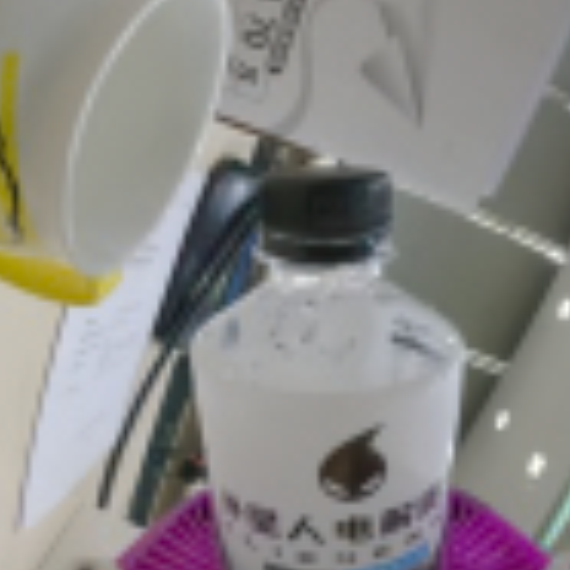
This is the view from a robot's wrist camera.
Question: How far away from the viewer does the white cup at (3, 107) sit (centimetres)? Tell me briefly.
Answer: Roughly 9 centimeters.

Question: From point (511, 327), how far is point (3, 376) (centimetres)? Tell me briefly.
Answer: I'd say 542 centimeters.

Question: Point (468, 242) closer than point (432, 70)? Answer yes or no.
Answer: No.

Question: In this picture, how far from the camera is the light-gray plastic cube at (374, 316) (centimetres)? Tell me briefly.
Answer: I'd need a view that shows the light-gray plastic cube, and this one doesn't.

